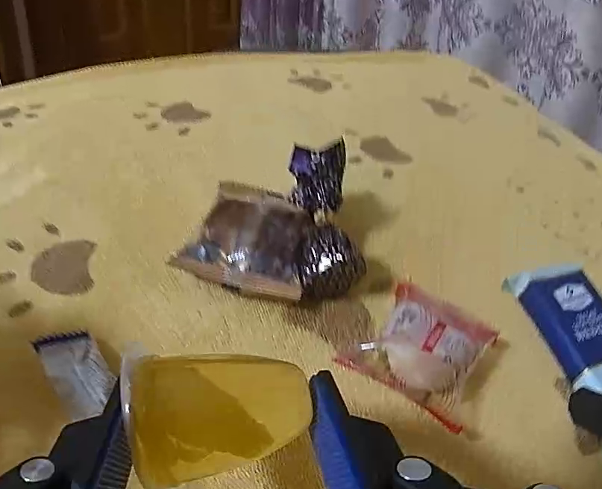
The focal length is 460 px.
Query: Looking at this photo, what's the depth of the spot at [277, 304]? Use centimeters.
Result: 22.1 centimeters
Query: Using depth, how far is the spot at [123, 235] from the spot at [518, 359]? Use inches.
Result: 8.8 inches
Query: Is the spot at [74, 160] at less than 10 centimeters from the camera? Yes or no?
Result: no
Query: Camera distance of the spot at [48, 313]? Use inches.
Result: 7.7 inches
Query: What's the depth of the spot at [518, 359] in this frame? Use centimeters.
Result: 21.2 centimeters
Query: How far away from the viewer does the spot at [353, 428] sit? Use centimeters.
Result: 9.1 centimeters
